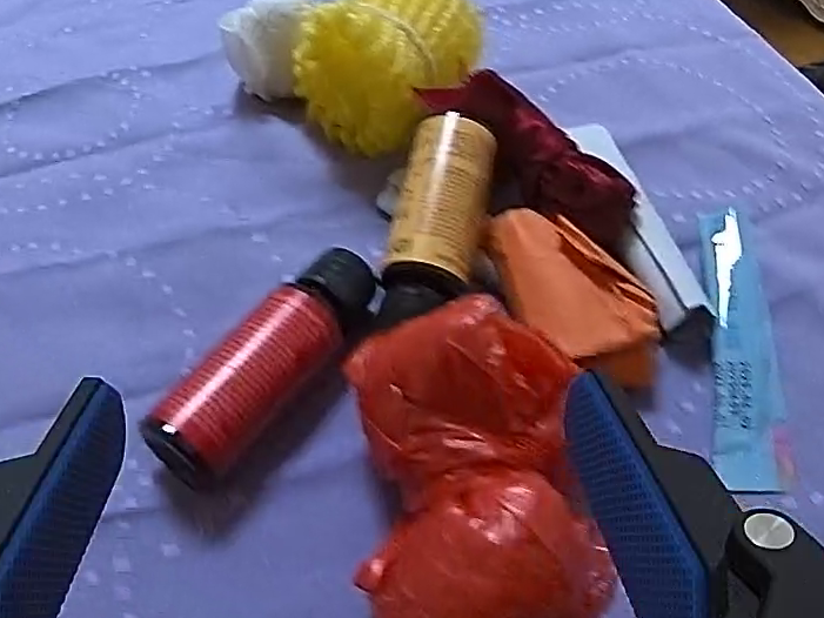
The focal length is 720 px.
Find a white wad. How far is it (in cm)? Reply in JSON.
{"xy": [263, 32], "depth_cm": 25.0}
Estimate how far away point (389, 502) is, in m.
0.156
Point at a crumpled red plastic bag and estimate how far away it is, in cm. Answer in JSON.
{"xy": [475, 472], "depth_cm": 13.0}
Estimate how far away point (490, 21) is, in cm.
31.6
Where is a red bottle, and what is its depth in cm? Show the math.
Pixel: (258, 367)
Endpoints: (233, 328), (298, 398)
Apparent size = sqrt((298 - 233)^2 + (398 - 328)^2) = 96 px
Physical size ≈ 2.2 cm
Depth = focal length * physical size / apparent size = 720 * 2.2 / 96 = 16.5 cm
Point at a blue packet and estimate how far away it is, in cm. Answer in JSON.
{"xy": [745, 355], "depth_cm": 17.2}
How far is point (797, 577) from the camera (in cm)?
6.0
